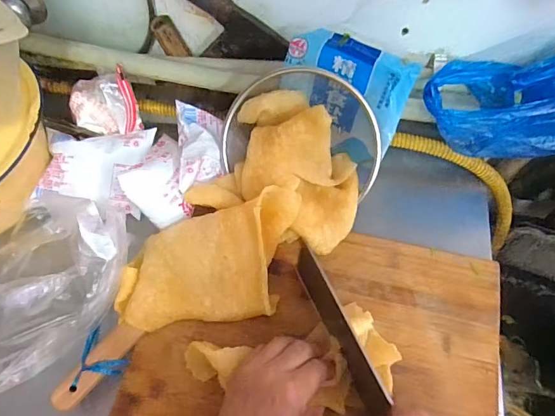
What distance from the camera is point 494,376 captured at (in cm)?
40.4

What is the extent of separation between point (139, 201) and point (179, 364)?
17.5 centimetres

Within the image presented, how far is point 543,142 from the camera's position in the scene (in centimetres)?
46.3

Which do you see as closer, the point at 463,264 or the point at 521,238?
the point at 463,264

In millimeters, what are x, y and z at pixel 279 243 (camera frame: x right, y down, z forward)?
(2, 40, 467)

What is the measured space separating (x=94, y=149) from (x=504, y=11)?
48.4cm

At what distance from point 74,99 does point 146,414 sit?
0.384m

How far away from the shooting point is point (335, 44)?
1.434ft

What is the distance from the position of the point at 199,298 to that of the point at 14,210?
0.781 feet

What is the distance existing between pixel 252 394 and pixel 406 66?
1.100ft

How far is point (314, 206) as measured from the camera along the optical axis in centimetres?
45.4

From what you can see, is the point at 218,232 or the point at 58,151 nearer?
the point at 218,232

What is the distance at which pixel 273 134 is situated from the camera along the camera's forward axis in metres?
0.451

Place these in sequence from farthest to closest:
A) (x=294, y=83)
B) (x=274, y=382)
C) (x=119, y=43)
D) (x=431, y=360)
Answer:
(x=119, y=43) → (x=294, y=83) → (x=431, y=360) → (x=274, y=382)

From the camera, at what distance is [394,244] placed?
47.3cm

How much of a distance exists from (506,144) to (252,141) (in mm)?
287

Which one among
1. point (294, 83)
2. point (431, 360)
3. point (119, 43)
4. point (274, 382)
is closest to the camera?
point (274, 382)

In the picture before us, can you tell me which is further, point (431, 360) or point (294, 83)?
point (294, 83)

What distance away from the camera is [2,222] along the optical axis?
1.505ft

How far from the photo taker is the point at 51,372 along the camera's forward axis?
41.2 cm

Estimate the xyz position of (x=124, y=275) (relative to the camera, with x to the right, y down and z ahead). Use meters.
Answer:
(-0.160, 0.070, 0.429)

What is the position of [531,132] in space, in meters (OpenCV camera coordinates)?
(0.277, -0.082, 0.460)

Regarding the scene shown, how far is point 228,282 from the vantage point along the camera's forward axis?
1.400ft
